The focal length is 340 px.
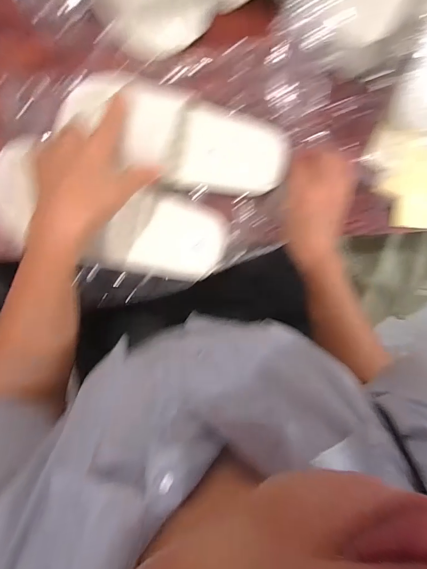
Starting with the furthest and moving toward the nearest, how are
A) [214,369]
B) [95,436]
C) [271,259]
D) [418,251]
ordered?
1. [418,251]
2. [271,259]
3. [214,369]
4. [95,436]

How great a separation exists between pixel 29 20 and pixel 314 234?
411mm

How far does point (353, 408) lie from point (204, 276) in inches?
9.53

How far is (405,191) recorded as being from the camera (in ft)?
1.816

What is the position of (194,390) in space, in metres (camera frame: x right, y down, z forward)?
(-0.016, 0.088, 0.276)

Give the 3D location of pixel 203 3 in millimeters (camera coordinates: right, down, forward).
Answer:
(-11, -327, 390)

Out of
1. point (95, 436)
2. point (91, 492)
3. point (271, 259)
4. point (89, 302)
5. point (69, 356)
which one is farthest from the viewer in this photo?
point (271, 259)

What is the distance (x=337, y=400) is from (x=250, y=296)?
0.312 metres

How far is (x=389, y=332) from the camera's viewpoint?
1.311 m

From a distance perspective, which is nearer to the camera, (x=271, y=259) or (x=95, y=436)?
(x=95, y=436)

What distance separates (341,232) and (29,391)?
0.406m

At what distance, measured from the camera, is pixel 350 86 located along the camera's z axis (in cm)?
43.6

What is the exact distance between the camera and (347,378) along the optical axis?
0.943ft

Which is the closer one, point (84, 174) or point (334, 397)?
point (334, 397)

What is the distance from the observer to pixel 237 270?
0.557 meters

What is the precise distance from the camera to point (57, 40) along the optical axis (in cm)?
38.6

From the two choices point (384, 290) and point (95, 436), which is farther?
point (384, 290)

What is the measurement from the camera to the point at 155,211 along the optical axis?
419mm

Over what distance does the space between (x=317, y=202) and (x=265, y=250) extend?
88 mm

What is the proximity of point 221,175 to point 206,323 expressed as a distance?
18.9cm

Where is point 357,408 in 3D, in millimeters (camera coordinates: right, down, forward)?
(109, 93, 252)

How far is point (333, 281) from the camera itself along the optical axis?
0.449 m

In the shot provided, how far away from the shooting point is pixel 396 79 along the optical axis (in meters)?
0.423
